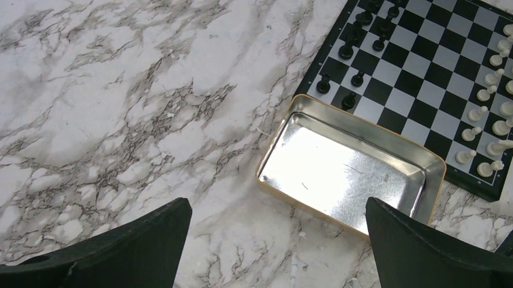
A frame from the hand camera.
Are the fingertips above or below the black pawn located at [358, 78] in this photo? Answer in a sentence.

In the photo, the fingertips are below the black pawn located at [358, 78].

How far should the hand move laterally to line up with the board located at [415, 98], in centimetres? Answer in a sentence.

Lining my fingers up with the board located at [415, 98] takes a sideways move of 17.1 centimetres to the right.

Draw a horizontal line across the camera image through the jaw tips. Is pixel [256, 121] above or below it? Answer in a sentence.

Pixel [256, 121] appears above the jaw tips in the camera image.

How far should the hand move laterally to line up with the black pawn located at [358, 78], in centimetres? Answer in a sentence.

Lining my fingers up with the black pawn located at [358, 78] takes a sideways move of 9.5 centimetres to the right.

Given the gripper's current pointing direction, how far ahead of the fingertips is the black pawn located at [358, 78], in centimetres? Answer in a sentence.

In the gripper's forward direction, the gap from the tips to the black pawn located at [358, 78] measures 25.1 centimetres.

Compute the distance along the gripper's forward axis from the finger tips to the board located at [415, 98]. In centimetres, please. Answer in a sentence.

Depth-wise, along the approach, the board located at [415, 98] lies in front of the fingers by 23.2 centimetres.

